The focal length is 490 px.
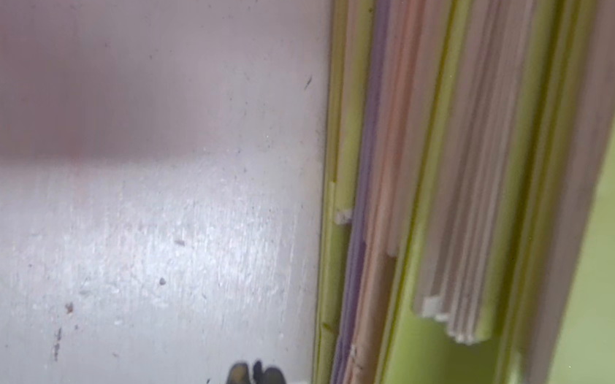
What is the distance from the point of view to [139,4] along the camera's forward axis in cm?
10.9

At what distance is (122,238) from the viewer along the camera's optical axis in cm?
13.2

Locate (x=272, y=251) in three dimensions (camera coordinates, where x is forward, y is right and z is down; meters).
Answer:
(0.153, -0.011, 0.016)

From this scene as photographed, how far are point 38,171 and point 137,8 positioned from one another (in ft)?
0.150

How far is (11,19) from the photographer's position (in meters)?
0.100

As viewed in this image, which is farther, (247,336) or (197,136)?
(247,336)

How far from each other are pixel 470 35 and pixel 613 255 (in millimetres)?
41

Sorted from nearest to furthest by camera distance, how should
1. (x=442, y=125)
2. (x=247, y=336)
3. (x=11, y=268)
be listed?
(x=442, y=125)
(x=11, y=268)
(x=247, y=336)

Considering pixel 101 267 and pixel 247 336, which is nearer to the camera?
pixel 101 267

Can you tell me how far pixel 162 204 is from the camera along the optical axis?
0.132 m

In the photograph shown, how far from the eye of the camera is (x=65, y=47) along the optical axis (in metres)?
0.107

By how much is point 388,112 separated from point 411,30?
20 millimetres

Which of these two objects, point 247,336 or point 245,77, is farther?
point 247,336

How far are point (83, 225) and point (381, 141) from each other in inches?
3.15

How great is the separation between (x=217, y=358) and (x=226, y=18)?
0.099 metres

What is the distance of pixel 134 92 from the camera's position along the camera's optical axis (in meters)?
0.117

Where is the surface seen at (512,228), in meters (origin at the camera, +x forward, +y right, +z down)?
(0.096, 0.036, 0.005)

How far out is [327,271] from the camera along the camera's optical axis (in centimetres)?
15.8

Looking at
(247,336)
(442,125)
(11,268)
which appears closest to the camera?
(442,125)

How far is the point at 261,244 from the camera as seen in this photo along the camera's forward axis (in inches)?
5.90

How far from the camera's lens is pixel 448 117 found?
99mm

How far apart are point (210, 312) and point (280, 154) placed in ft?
0.165

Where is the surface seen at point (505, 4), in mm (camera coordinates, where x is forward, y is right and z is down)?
(86, 34, -31)
